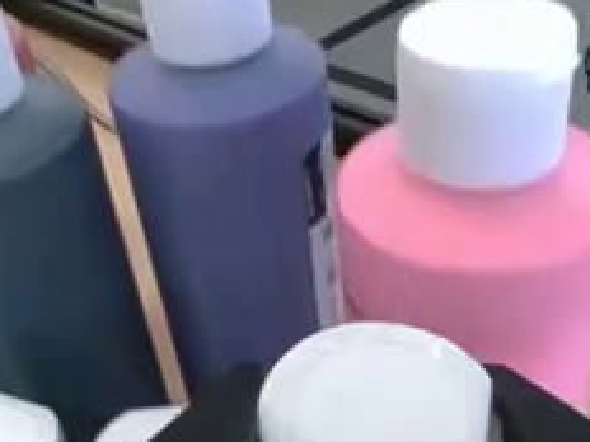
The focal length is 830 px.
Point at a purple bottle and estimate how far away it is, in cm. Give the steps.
Pixel: (219, 105)
Endpoints: (132, 172), (328, 121)
Size in the image = √((328 − 132)² + (172 − 121)²) = 203 px
Real size ≈ 4.5 cm
Distance from the camera = focal length × real size / size in the image = 830 × 4.5 / 203 = 18.4 cm
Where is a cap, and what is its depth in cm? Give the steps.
Pixel: (487, 64)
Endpoints: (397, 90), (570, 90)
Size in the image = 570 − 397 = 173 px
Real size ≈ 2.6 cm
Distance from the camera = focal length × real size / size in the image = 830 × 2.6 / 173 = 12.5 cm
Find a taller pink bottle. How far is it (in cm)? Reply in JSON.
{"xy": [481, 189], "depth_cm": 13.1}
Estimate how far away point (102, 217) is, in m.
0.186
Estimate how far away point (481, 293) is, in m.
0.131
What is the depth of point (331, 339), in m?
0.096
